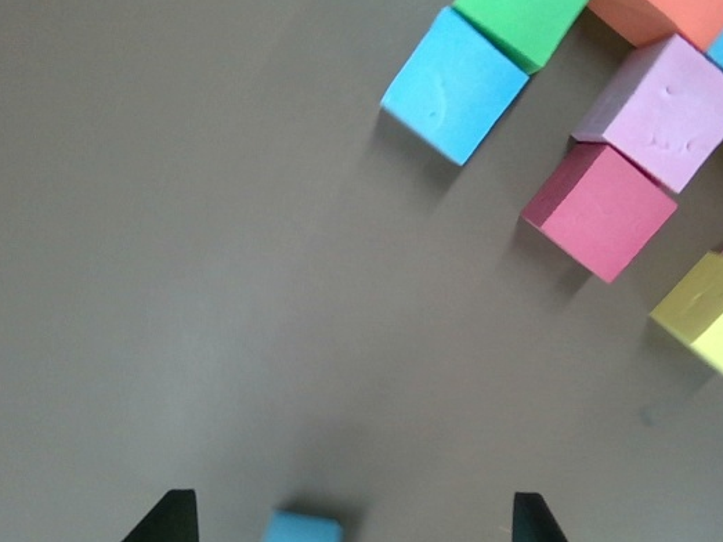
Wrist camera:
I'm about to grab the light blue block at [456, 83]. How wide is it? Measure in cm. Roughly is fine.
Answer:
My estimate is 6 centimetres.
